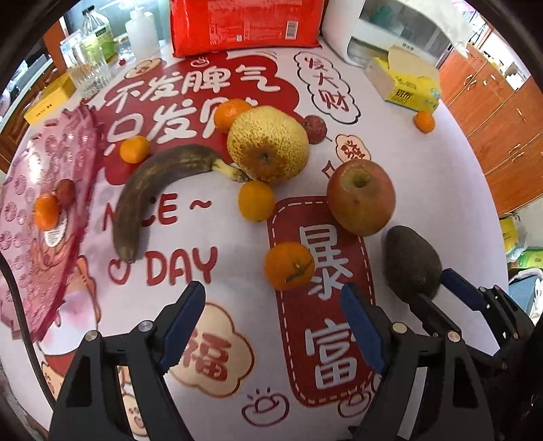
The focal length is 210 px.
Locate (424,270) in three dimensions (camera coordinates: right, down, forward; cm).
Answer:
(13.6, 3.6, 14.5)

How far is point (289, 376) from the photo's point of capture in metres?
0.154

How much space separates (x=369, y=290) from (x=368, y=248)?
4.3 centimetres

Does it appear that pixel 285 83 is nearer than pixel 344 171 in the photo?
No

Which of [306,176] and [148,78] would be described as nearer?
[306,176]

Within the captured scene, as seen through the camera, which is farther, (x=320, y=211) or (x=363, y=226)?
(x=320, y=211)

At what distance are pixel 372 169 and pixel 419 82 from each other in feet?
0.989

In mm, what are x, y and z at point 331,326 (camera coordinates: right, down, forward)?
(56, 88, 171)

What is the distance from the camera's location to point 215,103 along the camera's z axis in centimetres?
23.1

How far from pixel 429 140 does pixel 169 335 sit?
0.433m

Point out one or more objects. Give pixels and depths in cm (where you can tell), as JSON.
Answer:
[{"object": "tangerine", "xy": [288, 266], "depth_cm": 14.9}, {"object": "lychee", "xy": [316, 129], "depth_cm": 20.4}, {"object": "blackened banana", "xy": [153, 190], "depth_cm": 17.1}, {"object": "apple", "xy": [361, 198], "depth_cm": 15.2}, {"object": "yellow pear", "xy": [268, 144], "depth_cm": 14.7}, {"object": "pink plastic tray", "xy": [22, 233]}]

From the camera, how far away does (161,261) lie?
17.1 centimetres

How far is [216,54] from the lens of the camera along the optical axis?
273 mm

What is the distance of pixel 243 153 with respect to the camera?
0.512 ft

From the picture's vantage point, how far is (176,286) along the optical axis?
0.166 meters

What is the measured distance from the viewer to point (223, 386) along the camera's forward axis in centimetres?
14.5

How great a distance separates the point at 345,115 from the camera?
250 millimetres

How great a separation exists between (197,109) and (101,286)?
236 millimetres
